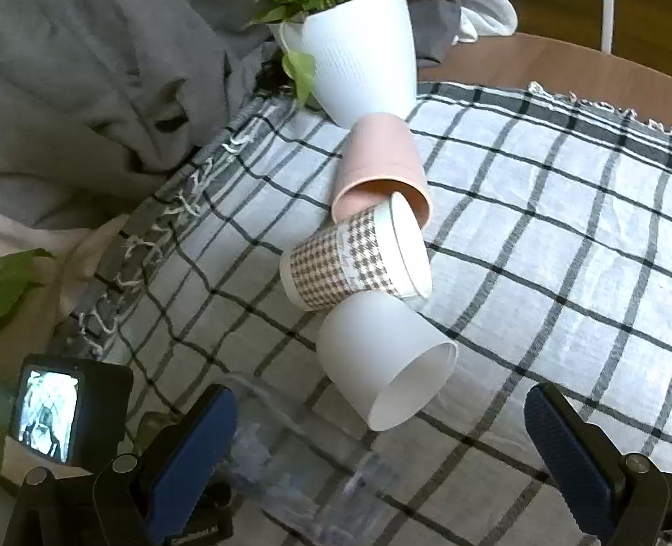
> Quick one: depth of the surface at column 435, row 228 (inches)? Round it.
That's 11in.
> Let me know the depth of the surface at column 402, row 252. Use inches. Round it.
Around 8in.
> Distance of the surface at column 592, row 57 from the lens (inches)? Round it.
About 13in.
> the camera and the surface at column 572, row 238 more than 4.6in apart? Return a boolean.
true
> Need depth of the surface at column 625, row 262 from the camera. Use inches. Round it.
That's 8in.
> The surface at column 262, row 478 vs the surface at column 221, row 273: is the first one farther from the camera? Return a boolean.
false
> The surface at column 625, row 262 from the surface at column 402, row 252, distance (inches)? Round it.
Somewhere around 7in.
